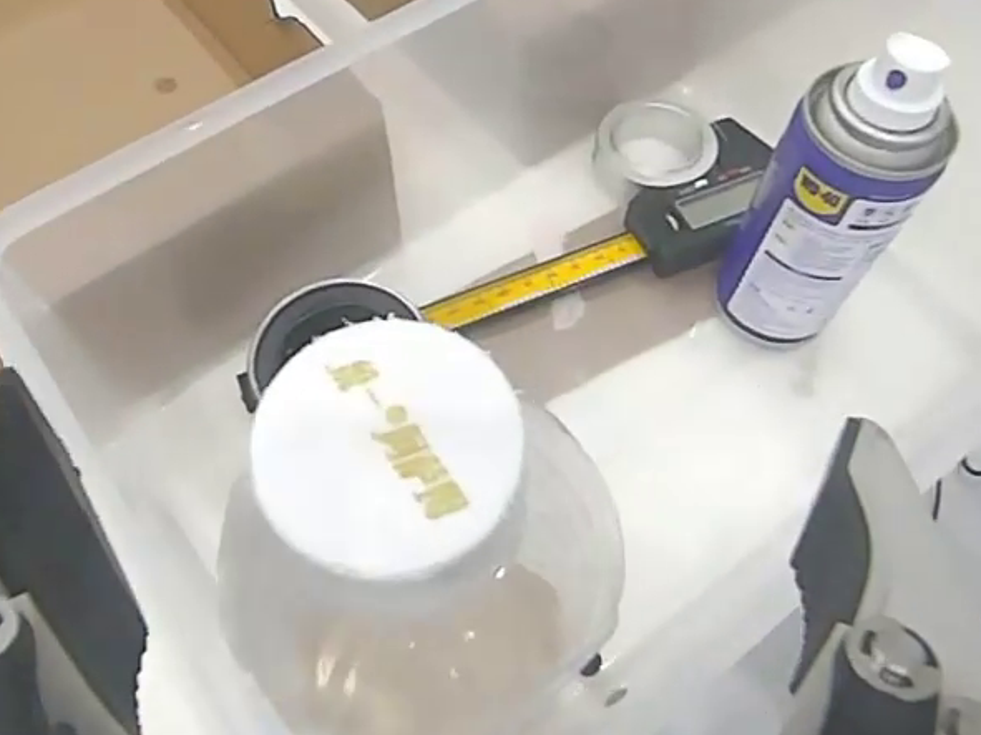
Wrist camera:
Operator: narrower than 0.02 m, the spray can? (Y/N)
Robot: N
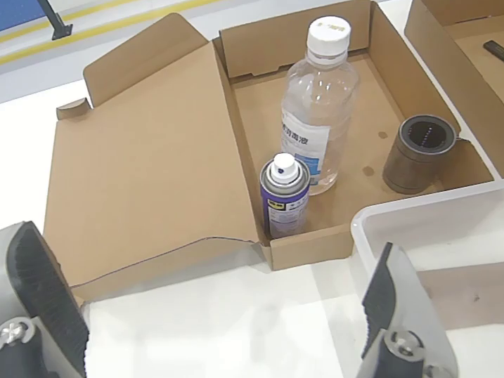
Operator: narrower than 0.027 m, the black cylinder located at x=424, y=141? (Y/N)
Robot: N
